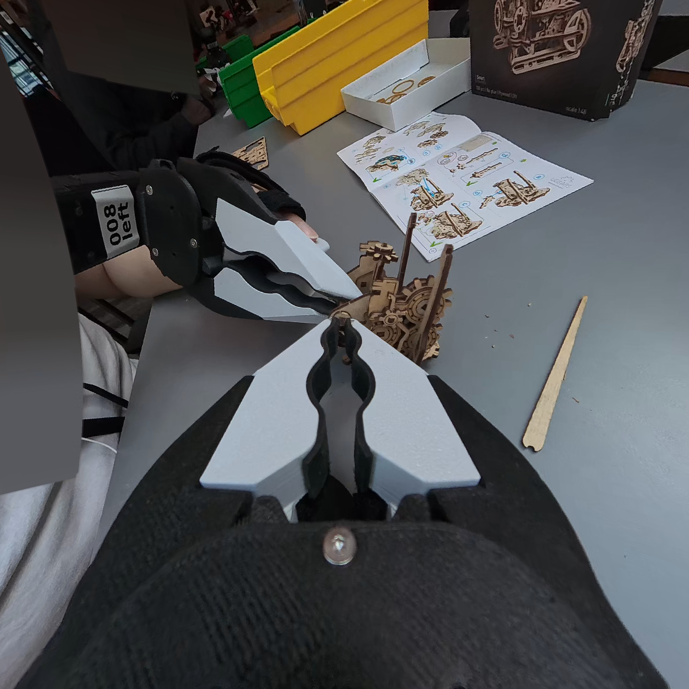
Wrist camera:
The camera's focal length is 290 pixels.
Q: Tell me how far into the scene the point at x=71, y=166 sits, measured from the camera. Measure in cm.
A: 102 cm
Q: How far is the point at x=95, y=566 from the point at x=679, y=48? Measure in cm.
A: 56 cm
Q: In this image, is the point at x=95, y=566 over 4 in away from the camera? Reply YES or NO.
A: NO
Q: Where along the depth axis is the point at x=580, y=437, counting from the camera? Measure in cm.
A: 14 cm
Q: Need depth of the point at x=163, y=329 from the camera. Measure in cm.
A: 33 cm
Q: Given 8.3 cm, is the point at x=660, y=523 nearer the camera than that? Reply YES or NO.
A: NO
